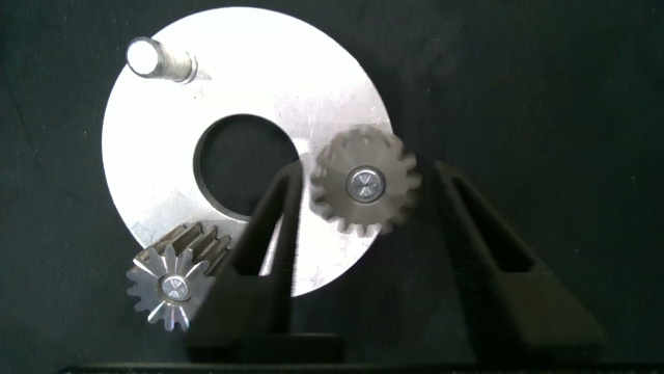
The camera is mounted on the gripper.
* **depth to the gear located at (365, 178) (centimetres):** 12.2
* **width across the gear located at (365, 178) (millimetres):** 37
